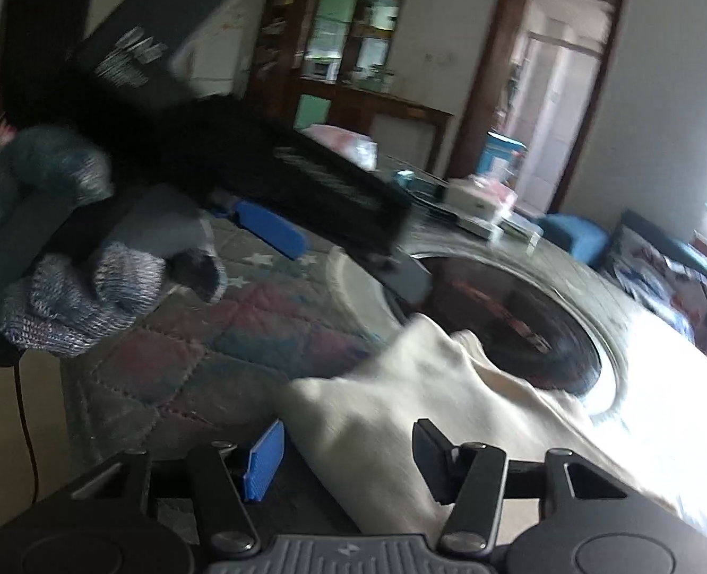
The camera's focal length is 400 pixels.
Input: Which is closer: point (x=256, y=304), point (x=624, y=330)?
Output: point (x=256, y=304)
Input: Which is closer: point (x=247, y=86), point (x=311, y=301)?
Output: point (x=311, y=301)
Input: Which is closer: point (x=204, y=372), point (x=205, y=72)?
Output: point (x=204, y=372)
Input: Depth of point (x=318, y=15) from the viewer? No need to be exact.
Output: 148 in
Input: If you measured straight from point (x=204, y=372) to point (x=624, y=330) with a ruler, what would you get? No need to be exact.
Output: 19 in
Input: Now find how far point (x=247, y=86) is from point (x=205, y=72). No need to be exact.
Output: 32 in
